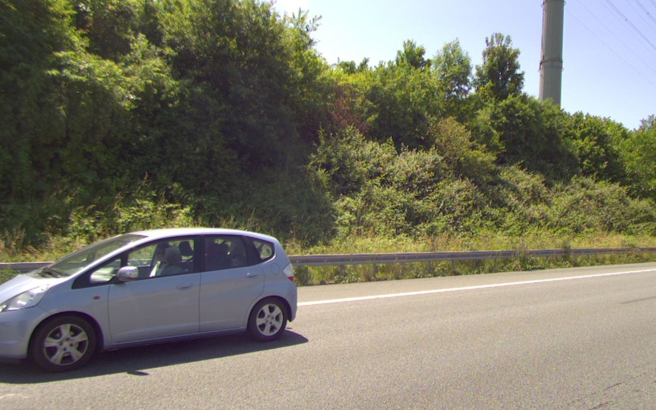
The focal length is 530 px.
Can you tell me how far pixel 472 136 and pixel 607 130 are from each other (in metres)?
18.8

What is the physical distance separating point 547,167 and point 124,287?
129ft

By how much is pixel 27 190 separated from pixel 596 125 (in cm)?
4419

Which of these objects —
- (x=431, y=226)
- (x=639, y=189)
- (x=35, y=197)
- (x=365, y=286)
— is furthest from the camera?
(x=639, y=189)

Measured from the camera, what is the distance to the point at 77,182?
1682cm

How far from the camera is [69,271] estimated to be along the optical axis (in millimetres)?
6344

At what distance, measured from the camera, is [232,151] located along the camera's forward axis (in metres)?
20.8

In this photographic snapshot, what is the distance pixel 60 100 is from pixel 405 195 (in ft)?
44.8

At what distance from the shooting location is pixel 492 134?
37629 mm

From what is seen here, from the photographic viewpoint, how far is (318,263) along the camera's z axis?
50.3 feet

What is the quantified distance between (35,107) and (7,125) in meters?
0.92

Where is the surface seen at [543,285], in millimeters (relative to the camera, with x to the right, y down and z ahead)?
(6032, 2163, 14559)

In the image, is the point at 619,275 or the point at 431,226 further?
the point at 431,226

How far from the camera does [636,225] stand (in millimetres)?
34997

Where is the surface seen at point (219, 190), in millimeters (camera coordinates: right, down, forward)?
(-3940, -502, 19755)

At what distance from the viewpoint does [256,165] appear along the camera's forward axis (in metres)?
24.0

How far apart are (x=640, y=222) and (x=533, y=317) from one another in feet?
105

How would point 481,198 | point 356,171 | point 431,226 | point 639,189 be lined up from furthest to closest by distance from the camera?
point 639,189
point 481,198
point 356,171
point 431,226

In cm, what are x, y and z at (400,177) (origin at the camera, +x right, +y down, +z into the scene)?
(352, -126, 2538)

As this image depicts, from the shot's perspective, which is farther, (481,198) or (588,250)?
(481,198)

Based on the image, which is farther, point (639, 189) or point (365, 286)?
point (639, 189)

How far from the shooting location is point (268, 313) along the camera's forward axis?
718 cm

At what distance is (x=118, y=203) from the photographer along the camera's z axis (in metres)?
16.4
